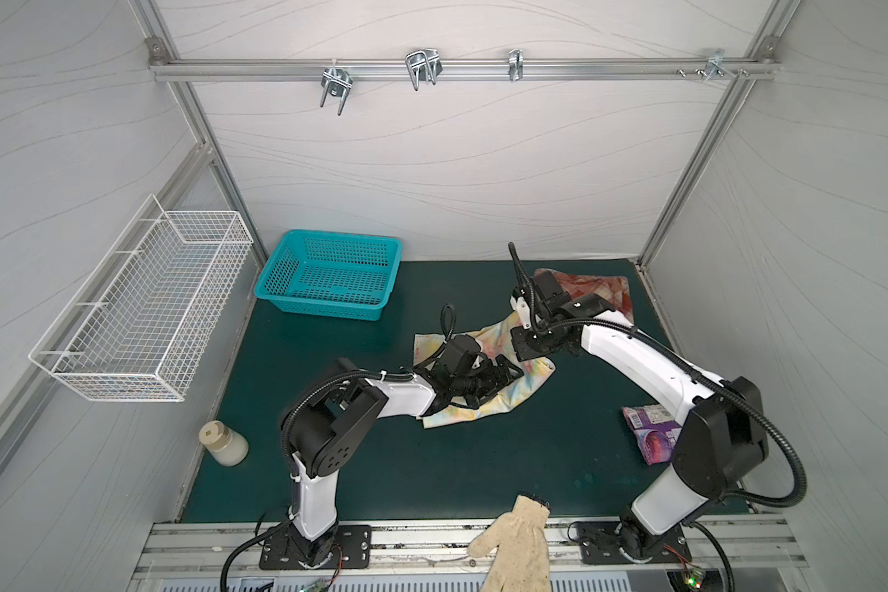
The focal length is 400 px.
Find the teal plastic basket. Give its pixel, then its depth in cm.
(327, 274), 120.5 cm
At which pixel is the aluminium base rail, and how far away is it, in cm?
(175, 548), 76.4 cm
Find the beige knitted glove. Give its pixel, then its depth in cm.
(518, 578), 71.9 cm
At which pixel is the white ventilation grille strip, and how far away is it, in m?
(564, 585), 0.720 m
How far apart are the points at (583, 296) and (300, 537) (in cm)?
58.9
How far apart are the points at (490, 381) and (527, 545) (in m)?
0.307
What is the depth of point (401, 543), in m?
0.765
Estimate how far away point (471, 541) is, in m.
0.765
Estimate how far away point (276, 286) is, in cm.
110.6
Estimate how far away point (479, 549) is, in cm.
75.0
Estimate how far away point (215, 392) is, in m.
1.009
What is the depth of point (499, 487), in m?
0.834
